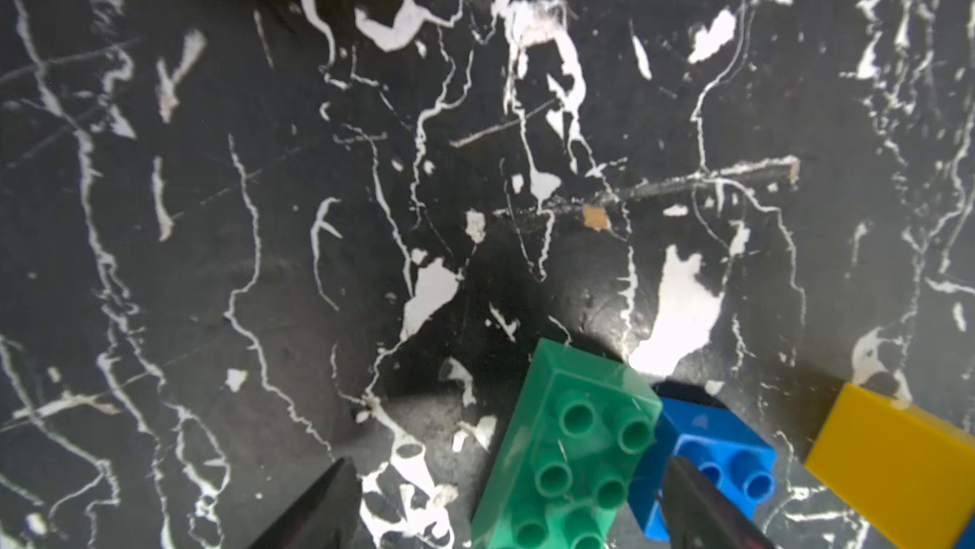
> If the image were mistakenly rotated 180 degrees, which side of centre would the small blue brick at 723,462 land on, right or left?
Left
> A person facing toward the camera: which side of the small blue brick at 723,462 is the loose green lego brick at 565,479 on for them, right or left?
Right
